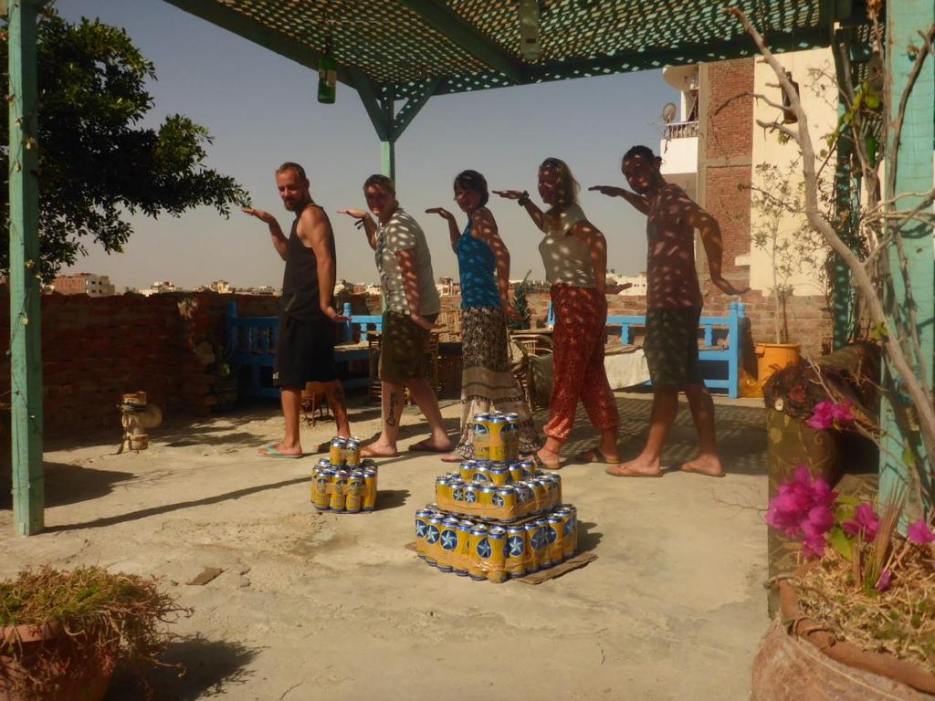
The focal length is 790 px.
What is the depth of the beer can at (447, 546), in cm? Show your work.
Opposite edges: (451, 515), (446, 570)
Actual size ~ 23.7 cm
Size in pixels = sqrt((451 - 446)**2 + (570 - 515)**2) = 55 px
Depth = focal length * actual size / size in pixels = 790 * 23.7 / 55 = 340.4 cm
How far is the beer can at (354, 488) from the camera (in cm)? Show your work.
Opposite edges: (357, 469), (353, 513)
Actual size ~ 23.6 cm
Size in pixels = sqrt((357 - 353)**2 + (513 - 469)**2) = 44 px
Depth = focal length * actual size / size in pixels = 790 * 23.6 / 44 = 423.7 cm
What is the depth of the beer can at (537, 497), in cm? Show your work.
Opposite edges: (533, 477), (542, 512)
Actual size ~ 16.2 cm
Size in pixels = sqrt((542 - 533)**2 + (512 - 477)**2) = 36 px
Depth = focal length * actual size / size in pixels = 790 * 16.2 / 36 = 355.5 cm
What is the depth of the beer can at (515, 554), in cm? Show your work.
Opposite edges: (516, 525), (516, 577)
Actual size ~ 21.5 cm
Size in pixels = 577 - 525 = 52 px
Depth = focal length * actual size / size in pixels = 790 * 21.5 / 52 = 326.6 cm
